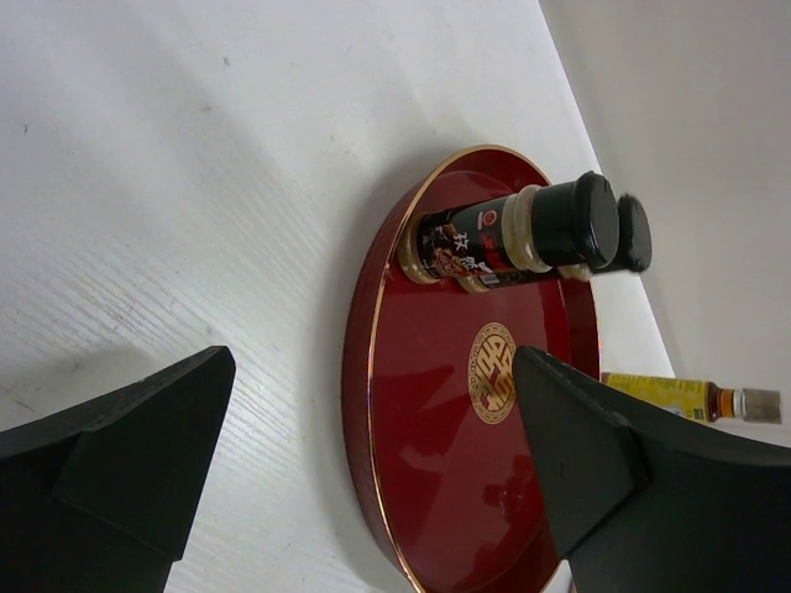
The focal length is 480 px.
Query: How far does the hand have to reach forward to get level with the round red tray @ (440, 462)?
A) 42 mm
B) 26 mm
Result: B
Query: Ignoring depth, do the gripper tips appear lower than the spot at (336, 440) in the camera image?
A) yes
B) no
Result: B
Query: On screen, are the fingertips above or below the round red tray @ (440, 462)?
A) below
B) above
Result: B
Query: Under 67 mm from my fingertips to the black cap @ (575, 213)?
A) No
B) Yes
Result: A
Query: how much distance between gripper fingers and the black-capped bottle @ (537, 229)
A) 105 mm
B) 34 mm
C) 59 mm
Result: A
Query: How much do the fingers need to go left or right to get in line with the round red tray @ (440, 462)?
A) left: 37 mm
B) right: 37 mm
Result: B
